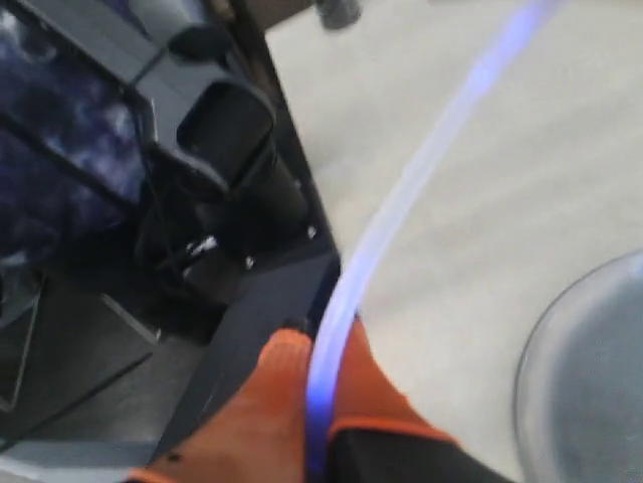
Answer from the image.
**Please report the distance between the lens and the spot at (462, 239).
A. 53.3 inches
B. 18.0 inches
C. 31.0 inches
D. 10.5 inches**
B

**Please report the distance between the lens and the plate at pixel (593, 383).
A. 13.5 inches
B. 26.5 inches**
A

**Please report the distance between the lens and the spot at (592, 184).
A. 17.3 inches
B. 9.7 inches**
A

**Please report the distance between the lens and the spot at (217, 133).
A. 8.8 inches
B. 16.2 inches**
B

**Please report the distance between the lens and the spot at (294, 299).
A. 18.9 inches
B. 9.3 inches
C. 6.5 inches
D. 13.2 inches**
A

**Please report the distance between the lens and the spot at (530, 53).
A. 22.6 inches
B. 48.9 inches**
A

